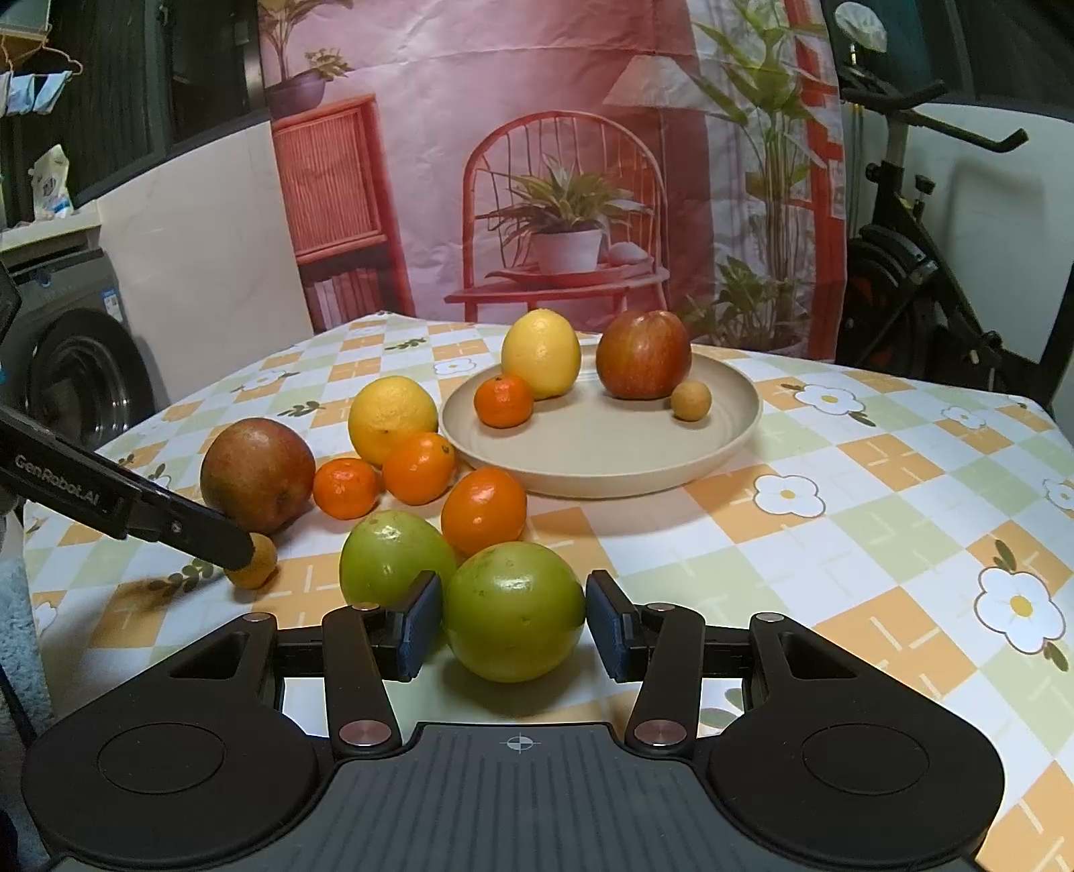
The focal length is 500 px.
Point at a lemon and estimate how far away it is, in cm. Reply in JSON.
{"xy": [542, 352], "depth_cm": 33.0}
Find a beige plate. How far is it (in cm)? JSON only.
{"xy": [587, 443], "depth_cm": 29.6}
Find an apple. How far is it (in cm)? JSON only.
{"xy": [643, 352], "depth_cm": 30.9}
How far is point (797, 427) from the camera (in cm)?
28.9
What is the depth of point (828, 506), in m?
0.218
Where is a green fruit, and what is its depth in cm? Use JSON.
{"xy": [516, 601], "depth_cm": 13.1}
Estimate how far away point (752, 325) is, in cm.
104.1
